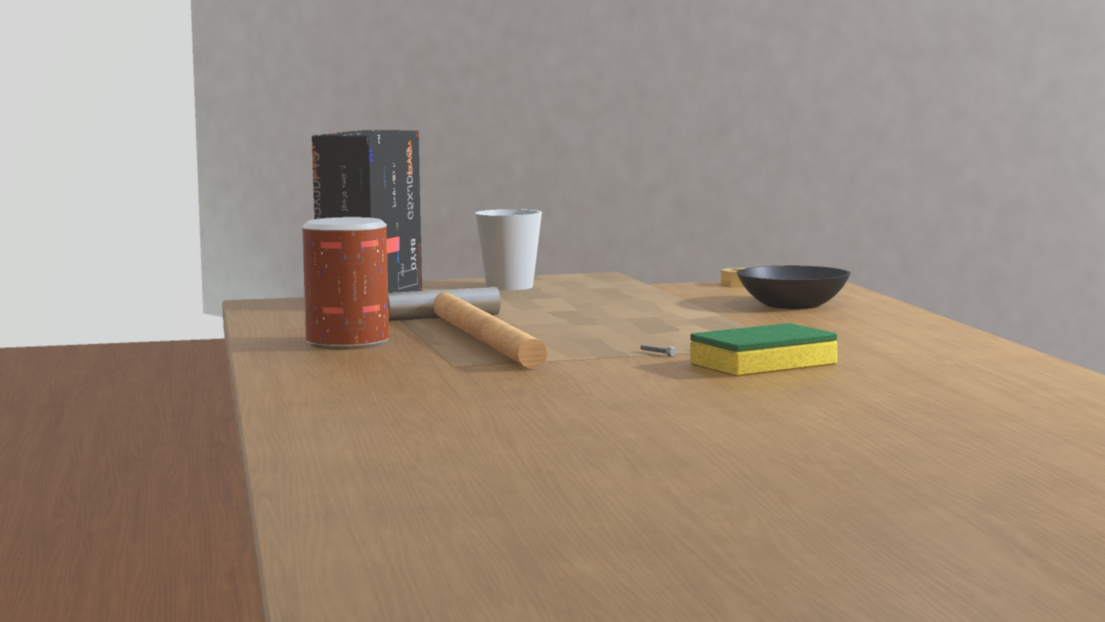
Looking at this photo, what's the depth of the cup at x=508, y=247, in meters? -> Roughly 1.93 metres.
Looking at this photo, what's the depth of the bolt at x=662, y=350, in meters? -> Roughly 1.54 metres.
Looking at this photo, what's the depth of the sponge at x=763, y=349, in meters? -> Roughly 1.45 metres.
Looking at this photo, what's the depth of the spot at pixel x=159, y=364, in meters? -> Roughly 5.66 metres.
Looking at this photo, what's the depth of the spot at pixel x=369, y=211, in meters? -> Roughly 1.79 metres.
Looking at this photo, what's the depth of the hammer at x=470, y=319, in meters? -> Roughly 1.62 metres.
By what amount is the spot at pixel x=464, y=73 deeper than the spot at pixel x=385, y=162, in meters? -> Roughly 3.69 metres.
Need depth of the spot at pixel x=394, y=161 from the camera. Use meters. -> Roughly 1.83 metres.
